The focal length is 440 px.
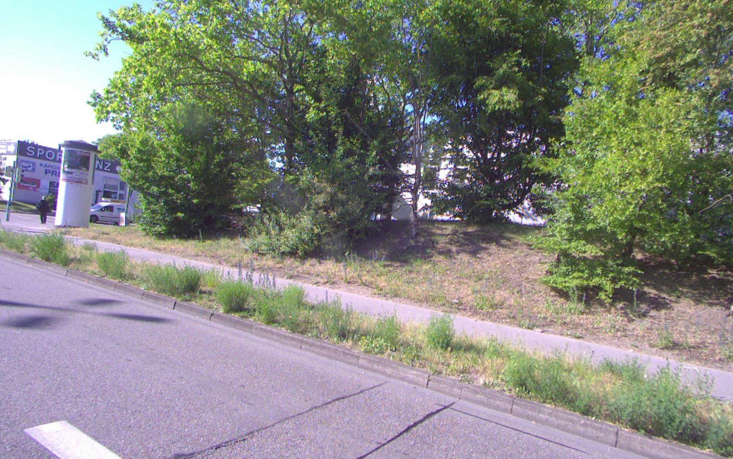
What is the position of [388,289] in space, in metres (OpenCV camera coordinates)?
(0.56, 1.44, 10.92)

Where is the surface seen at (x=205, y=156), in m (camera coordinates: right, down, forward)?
(-6.37, -2.74, 17.88)

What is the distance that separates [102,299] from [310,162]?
32.3ft

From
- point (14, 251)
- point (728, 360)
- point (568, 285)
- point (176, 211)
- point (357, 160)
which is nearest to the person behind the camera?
point (728, 360)

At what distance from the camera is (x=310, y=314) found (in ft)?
24.3

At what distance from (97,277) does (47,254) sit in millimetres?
2622

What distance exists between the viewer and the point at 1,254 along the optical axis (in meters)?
12.3

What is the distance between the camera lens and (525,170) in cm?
1367

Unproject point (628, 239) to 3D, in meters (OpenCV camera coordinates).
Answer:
(5.40, 0.20, 8.86)

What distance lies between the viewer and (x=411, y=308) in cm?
956

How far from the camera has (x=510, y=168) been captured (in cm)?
1386

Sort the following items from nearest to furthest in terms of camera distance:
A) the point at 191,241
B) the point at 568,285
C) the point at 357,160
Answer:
1. the point at 568,285
2. the point at 357,160
3. the point at 191,241

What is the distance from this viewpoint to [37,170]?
48725 millimetres

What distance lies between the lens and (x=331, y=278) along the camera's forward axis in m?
11.9

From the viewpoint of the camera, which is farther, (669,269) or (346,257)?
(346,257)

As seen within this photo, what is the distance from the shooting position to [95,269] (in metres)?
10.5

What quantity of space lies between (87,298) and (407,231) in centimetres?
952

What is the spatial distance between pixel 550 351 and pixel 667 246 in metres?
4.71

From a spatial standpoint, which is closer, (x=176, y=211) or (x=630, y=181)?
(x=630, y=181)

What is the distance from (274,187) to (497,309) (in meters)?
8.35

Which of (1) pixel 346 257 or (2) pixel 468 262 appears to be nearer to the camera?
(2) pixel 468 262

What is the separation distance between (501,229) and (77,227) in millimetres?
19666

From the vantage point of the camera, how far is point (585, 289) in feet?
32.5
